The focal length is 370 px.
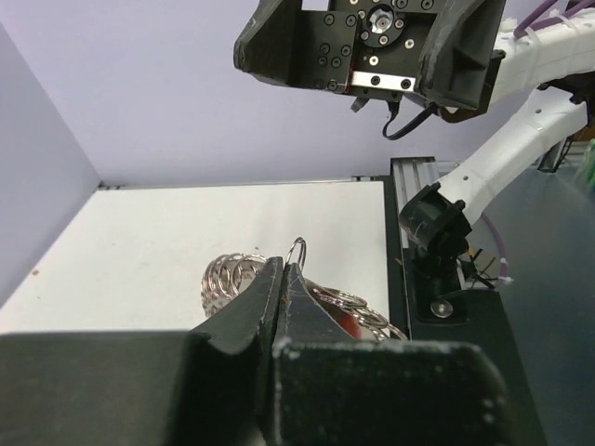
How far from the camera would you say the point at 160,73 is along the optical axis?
0.73 m

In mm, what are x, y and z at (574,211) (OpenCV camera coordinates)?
(489, -28, 634)

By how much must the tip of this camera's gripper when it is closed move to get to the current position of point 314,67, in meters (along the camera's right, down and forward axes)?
(0.018, -0.123, 0.092)

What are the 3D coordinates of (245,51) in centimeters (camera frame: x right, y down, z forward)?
(-2.6, -9.1, 18.8)

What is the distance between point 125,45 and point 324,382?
0.83 metres

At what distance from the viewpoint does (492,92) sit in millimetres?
338

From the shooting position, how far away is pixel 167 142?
0.85 m

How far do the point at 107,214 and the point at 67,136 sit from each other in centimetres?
21.0

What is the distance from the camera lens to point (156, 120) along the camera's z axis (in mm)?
810

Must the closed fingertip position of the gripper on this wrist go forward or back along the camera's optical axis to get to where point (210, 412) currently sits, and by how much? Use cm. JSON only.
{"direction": "back", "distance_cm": 10.4}

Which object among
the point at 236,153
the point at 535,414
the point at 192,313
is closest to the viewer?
the point at 535,414

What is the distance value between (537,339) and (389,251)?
0.25 m

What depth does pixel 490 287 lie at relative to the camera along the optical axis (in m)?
0.55

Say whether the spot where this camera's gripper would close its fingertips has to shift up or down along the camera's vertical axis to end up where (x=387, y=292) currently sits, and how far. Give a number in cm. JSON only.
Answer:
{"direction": "down", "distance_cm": 8.5}

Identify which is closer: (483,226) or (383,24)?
(383,24)

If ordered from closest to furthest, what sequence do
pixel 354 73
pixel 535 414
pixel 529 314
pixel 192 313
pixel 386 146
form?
pixel 354 73
pixel 535 414
pixel 529 314
pixel 192 313
pixel 386 146

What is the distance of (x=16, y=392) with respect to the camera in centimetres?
3.1

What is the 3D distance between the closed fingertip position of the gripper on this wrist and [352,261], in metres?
0.49

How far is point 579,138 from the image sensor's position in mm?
767

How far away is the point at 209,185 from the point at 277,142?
197 mm

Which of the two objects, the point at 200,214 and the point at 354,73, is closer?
the point at 354,73

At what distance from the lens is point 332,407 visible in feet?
0.10

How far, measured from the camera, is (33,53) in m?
0.74

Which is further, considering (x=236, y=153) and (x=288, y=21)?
(x=236, y=153)

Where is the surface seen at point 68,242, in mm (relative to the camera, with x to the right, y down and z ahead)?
(-491, 32, 784)

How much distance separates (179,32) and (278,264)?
2.250 feet

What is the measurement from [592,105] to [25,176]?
0.96 m
